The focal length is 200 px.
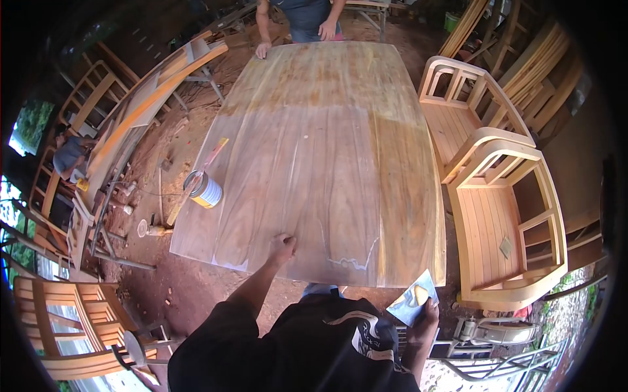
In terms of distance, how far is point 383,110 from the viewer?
0.761 m

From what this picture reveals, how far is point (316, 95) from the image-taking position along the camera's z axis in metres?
0.845

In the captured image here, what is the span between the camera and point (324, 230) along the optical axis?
2.027 ft

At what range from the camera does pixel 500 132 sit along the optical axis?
0.593 metres

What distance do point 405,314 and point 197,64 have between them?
1794mm

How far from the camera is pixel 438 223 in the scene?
22.52 inches

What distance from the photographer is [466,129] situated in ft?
3.660

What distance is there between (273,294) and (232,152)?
3.141ft

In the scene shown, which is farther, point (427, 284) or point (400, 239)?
point (400, 239)

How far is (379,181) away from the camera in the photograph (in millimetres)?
652

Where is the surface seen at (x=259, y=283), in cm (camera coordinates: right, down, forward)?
(-11.3, 18.5, 43.6)

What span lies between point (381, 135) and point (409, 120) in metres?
0.173

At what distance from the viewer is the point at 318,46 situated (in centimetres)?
104.7

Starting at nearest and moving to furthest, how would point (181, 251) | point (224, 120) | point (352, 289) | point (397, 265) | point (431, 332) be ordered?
point (431, 332)
point (397, 265)
point (181, 251)
point (224, 120)
point (352, 289)

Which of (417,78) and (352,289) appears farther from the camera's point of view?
(417,78)

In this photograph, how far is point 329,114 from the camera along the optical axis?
78.8 cm

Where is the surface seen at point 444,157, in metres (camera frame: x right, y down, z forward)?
(0.902, -0.311, 1.089)

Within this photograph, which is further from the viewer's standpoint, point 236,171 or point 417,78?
point 417,78

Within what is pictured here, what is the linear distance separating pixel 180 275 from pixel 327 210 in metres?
1.487

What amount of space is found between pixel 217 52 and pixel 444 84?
218.8cm

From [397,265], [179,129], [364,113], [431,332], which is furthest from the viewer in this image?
[179,129]

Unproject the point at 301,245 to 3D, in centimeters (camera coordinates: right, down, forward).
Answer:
(-1.9, 12.6, 60.8)

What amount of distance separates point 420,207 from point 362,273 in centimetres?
29.2
